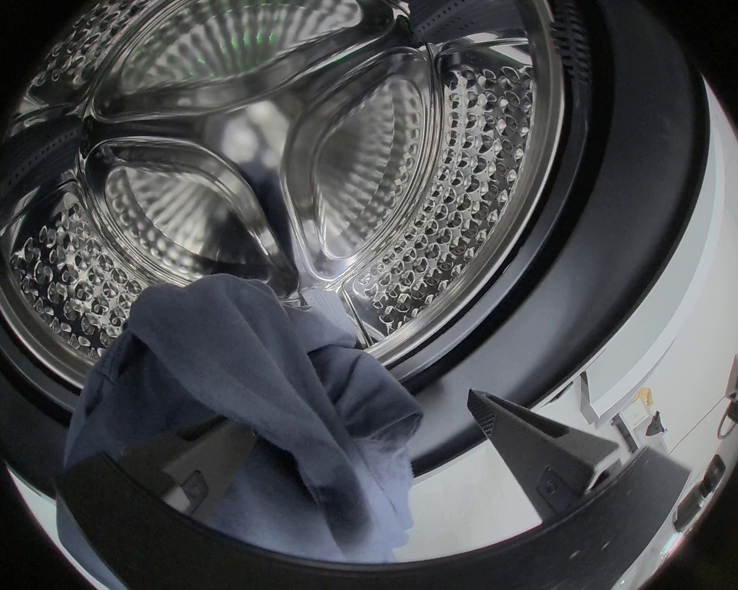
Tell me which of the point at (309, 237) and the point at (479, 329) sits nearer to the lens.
the point at (479, 329)
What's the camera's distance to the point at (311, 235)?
roughly 26.8 centimeters
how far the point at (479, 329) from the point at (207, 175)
roughly 30.6 centimeters
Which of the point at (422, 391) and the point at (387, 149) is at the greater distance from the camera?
the point at (387, 149)
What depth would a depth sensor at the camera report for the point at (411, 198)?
roughly 26.6 centimeters
